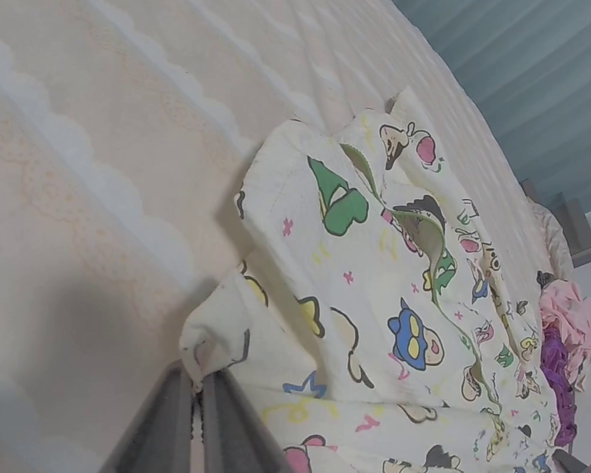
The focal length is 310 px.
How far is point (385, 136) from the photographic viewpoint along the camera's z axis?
0.820ft

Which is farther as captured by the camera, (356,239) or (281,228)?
(356,239)

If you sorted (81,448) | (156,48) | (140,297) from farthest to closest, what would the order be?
(156,48)
(140,297)
(81,448)

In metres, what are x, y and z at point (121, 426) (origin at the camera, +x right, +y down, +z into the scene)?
(-0.049, 0.062, 0.077)

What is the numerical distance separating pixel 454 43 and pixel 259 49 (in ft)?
4.656

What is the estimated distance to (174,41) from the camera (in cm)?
15.0

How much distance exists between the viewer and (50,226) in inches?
3.13

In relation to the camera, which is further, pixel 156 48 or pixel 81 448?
pixel 156 48

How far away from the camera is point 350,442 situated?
4.52 inches

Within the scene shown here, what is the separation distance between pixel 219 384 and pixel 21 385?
5.9 centimetres

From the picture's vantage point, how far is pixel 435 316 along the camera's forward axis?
22.8 cm

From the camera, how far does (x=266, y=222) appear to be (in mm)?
109

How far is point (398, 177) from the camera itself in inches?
10.75

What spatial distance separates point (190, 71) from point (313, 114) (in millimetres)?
96

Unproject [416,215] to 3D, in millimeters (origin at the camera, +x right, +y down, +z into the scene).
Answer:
(88, -14, 228)

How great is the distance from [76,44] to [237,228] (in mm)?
120

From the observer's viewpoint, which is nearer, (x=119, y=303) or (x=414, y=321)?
(x=119, y=303)

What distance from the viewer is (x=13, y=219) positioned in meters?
0.071

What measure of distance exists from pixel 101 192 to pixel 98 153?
1.7 centimetres

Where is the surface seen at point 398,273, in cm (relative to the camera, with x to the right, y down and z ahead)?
(6.6, 2.3, 20.3)

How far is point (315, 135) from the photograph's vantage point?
0.514ft

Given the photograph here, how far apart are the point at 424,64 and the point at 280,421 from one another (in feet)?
2.645

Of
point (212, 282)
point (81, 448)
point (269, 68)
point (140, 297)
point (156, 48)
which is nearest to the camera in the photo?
point (81, 448)
